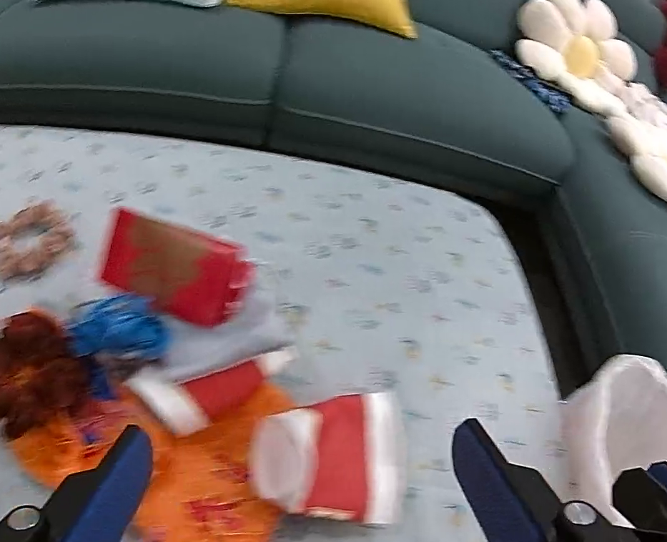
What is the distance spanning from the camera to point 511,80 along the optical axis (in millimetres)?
998

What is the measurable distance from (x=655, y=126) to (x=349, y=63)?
1141 mm

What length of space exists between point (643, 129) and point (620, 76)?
0.419m

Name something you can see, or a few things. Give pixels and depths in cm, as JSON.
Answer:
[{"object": "bin", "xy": [634, 433], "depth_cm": 45.3}, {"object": "trash", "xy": [184, 389], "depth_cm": 23.5}]

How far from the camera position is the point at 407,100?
815mm

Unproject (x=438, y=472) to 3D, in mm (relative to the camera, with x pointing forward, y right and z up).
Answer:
(295, 80, -147)

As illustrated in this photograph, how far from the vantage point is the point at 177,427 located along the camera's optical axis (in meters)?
0.230

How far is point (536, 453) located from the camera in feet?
1.077

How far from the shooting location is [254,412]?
0.265 m

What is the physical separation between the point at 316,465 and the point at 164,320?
120 millimetres

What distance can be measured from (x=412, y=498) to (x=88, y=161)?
0.422m

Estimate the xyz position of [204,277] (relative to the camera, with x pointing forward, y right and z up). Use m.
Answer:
(0.250, -0.075, -0.003)

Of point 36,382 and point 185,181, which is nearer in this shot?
point 36,382

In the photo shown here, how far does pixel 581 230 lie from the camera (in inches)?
33.50

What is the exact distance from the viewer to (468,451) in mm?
106

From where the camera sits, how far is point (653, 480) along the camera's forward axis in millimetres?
121

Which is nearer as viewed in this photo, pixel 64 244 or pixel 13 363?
pixel 13 363

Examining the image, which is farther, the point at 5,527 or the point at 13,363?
the point at 13,363
